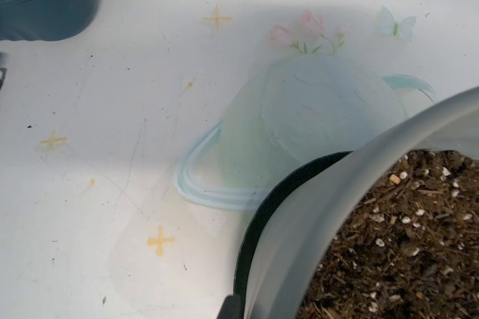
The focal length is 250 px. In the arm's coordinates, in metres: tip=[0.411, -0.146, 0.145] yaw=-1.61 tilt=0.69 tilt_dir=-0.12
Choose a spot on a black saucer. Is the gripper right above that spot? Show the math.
Black saucer: pixel (253, 225)
Going straight down, the gripper lands at: (246, 250)
Offset right in the image ≈ 0.006 m
Offset up in the image ≈ 0.020 m
Image right, in the arm's axes = (cos(yaw), sin(yaw)) = (cos(-1.61), sin(-1.61)) = (-0.039, -0.999)
Image up, in the arm's axes = (-sin(yaw), cos(yaw)) = (0.999, -0.039)
Move = offset right · image right + offset up · image up = 0.006 · (-0.039, -0.999) + 0.020 · (0.999, -0.039) = (0.020, -0.007) m
Goal = tip + move = (0.411, -0.146) + (0.020, -0.007) = (0.431, -0.153) m
Distance to move = √(0.020² + (-0.007)²) = 0.021 m
Lined up (within 0.02 m)? 0.021 ≥ 0.02, so no
